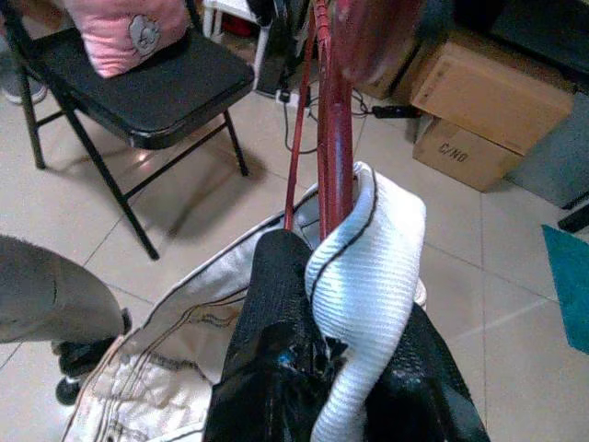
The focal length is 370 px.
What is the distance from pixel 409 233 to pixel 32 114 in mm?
1113

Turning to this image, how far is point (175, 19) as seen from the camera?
851mm

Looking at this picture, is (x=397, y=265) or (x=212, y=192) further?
(x=212, y=192)

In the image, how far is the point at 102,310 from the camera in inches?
17.53

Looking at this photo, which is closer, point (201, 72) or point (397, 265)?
point (397, 265)

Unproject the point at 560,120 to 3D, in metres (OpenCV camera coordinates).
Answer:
(0.835, -0.306, 1.169)

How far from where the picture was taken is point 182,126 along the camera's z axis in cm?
78.8

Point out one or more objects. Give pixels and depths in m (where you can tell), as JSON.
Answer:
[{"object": "white collar", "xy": [368, 276], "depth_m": 0.060}, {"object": "black chair", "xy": [137, 83], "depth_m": 0.803}, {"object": "red wires", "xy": [333, 137]}]

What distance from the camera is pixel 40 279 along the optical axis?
32.8 cm

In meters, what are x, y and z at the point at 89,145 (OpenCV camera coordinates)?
(-0.448, -0.158, 0.811)

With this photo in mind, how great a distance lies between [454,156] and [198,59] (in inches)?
37.97

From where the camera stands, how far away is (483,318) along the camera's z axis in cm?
112.8

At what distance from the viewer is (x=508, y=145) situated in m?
1.28

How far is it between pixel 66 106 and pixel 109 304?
0.51m

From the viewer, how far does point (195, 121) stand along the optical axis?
81.3cm

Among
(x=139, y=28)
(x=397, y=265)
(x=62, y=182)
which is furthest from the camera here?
(x=62, y=182)

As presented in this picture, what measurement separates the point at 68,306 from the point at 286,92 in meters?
1.22

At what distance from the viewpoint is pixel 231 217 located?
43.60 inches
